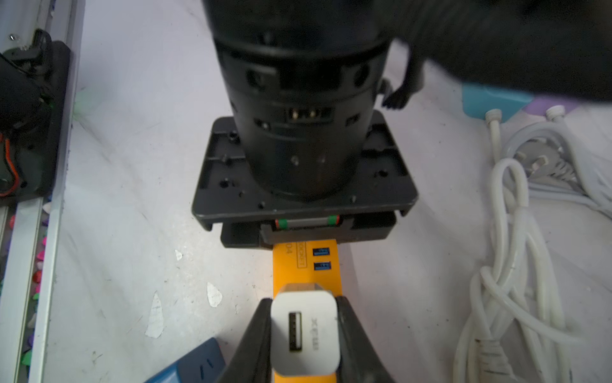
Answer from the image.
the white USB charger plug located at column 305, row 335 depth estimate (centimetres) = 8
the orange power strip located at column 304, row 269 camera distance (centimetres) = 15
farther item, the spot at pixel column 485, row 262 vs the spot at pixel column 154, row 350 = spot at pixel column 485, row 262
